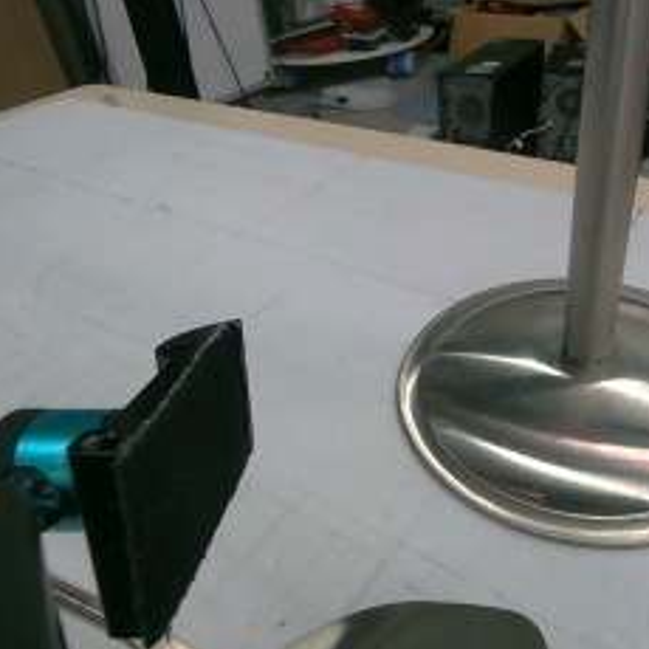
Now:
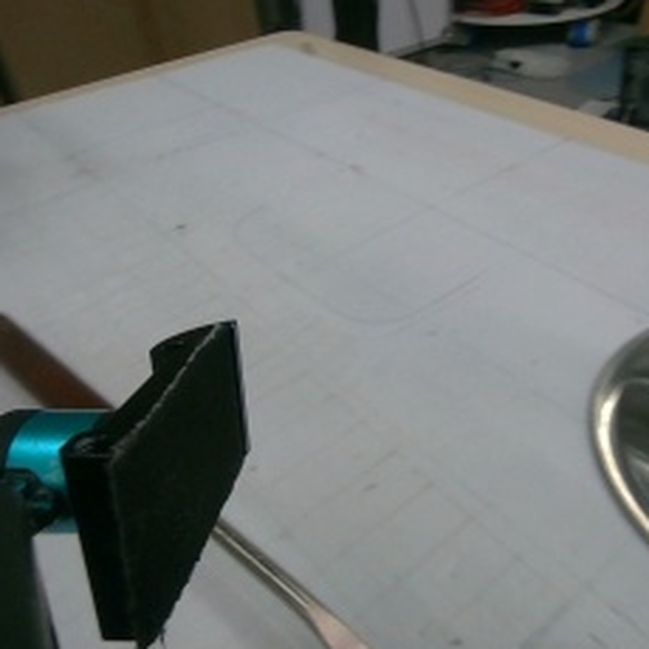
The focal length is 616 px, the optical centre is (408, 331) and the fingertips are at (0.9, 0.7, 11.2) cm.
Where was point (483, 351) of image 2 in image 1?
[295, 356]
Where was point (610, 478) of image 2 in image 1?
[417, 445]
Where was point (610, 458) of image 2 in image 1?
[415, 429]
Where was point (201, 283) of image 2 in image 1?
[0, 342]
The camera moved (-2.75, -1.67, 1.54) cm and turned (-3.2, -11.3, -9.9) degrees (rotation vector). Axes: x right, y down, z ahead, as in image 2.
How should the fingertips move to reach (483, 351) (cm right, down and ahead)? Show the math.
Same point in image 1: (295, 356)
Lens distortion: small
Corrected for the turn = (295, 356) rotated by (3.2, 11.3, 9.9) degrees = (418, 312)
Disparity in x = 418 - 483 = -65 px
Pixels from centre = 418 - 408 = 10 px
Depth = (focal length * move right - pixels from centre * move ahead) / disparity = (616 * (-2.75) - 10 * 1.54) / (-65) = (-1694 - 15.4) / (-65) = -1709.4 / (-65) = 26.3 cm
Right of the camera = (x - centre x) * depth / focal length = (483 - 408) * 26.3 / 616 = 3.2 cm
Down from the camera = (y - centre y) * depth / focal length = (351 - 331) * 26.3 / 616 = 0.9 cm
Offset = (right, down, depth) - fingertips = (3.2, 0.9, 26.3) - (0.9, 0.7, 11.2) = (2.3, 0.2, 15.1) cm
Between the fingers? no
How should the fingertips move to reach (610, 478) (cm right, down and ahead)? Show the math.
Same point in image 1: (417, 445)
Lens distortion: small
Corrected for the turn = (417, 445) rotated by (3.2, 11.3, 9.9) degrees = (522, 422)
Disparity in x = 522 - 610 = -88 px
Pixels from centre = 522 - 408 = 114 px
Depth = (focal length * move right - pixels from centre * move ahead) / disparity = (616 * (-2.75) - 114 * 1.54) / (-88) = (-1694 - 175.56) / (-88) = -1869.56 / (-88) = 21.2 cm
Right of the camera = (x - centre x) * depth / focal length = (610 - 408) * 21.2 / 616 = 7.0 cm
Down from the camera = (y - centre y) * depth / focal length = (478 - 331) * 21.2 / 616 = 5.1 cm
Offset = (right, down, depth) - fingertips = (7.0, 5.1, 21.2) - (0.9, 0.7, 11.2) = (6.1, 4.4, 10.0) cm
Between the fingers? no
